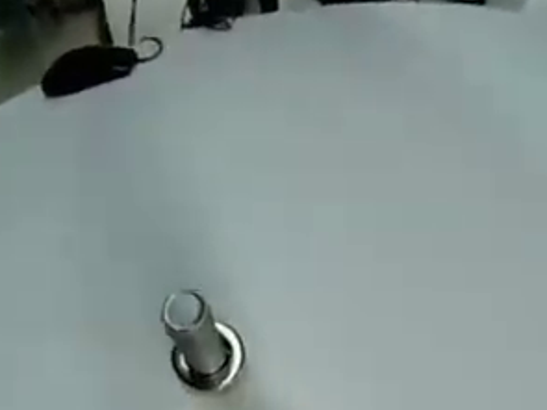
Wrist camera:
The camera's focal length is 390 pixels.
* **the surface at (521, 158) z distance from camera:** 30.5 cm
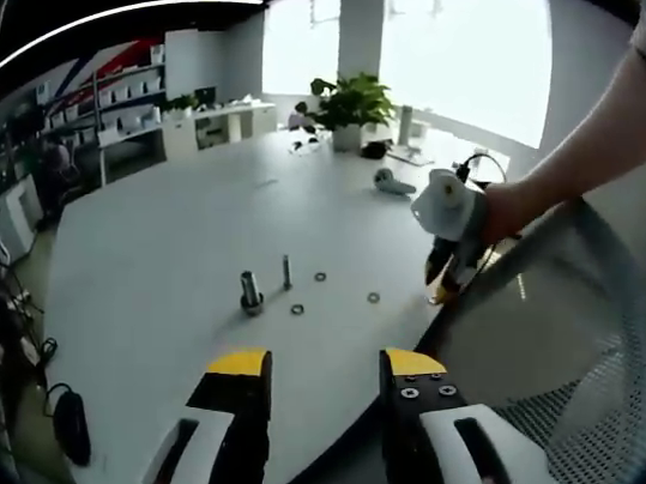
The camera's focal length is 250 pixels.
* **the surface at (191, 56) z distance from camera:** 367.9 cm
